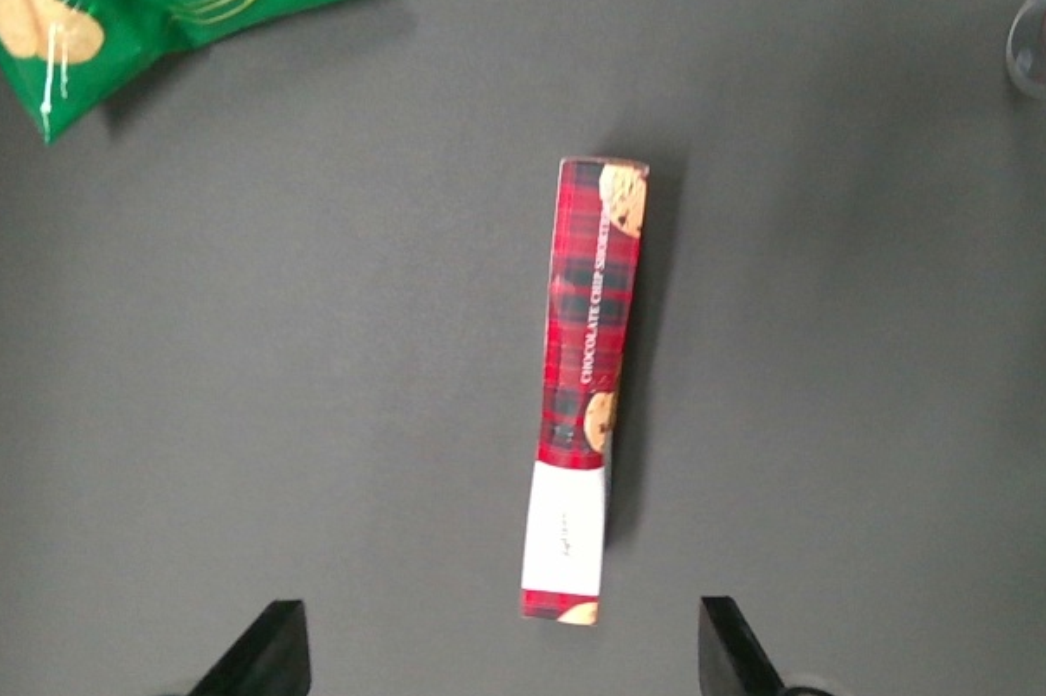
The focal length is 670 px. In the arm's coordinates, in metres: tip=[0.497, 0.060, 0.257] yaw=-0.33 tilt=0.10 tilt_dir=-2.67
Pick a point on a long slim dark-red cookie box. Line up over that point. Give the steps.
Long slim dark-red cookie box: pixel (582, 388)
Where the gripper would land: (544, 412)
Gap right in the picture ≈ 0.019 m
Gap up in the picture ≈ 0.012 m
Picture right, in the arm's axes = (cos(yaw), sin(yaw)) = (cos(-0.33), sin(-0.33)) = (0.946, -0.324)
Picture up, in the arm's axes = (-sin(yaw), cos(yaw)) = (0.324, 0.946)
Move = gap right * picture right + gap up * picture up = 0.019 * (0.946, -0.324) + 0.012 * (0.324, 0.946) = (0.022, 0.005) m
Goal = tip + move = (0.497, 0.060) + (0.022, 0.005) = (0.519, 0.065) m
Distance to move = sqrt(0.022^2 + 0.005^2) = 0.023 m
Lined up before moving (within 0.02 m)? 0.023 >= 0.02, so no
